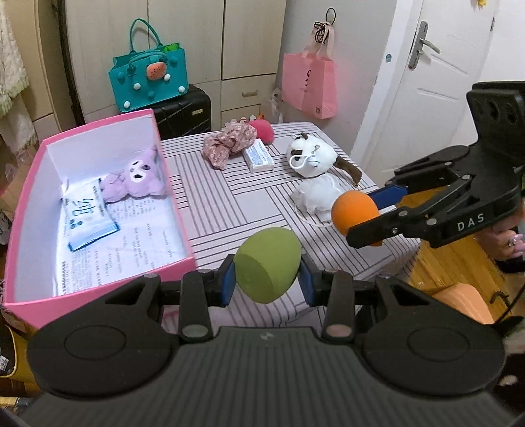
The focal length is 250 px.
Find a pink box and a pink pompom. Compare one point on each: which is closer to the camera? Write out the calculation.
Pink box: pixel (126, 230), depth ≈ 30.7 cm
Pink pompom: pixel (264, 129), depth ≈ 47.1 cm
Comparison: 30.7 < 47.1
Closer to the camera: pink box
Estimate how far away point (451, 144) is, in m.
1.292
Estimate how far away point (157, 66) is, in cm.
71.5
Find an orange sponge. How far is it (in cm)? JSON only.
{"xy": [354, 213], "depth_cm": 19.1}
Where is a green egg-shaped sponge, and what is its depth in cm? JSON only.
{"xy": [267, 264], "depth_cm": 12.4}
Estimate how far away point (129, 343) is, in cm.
4.8
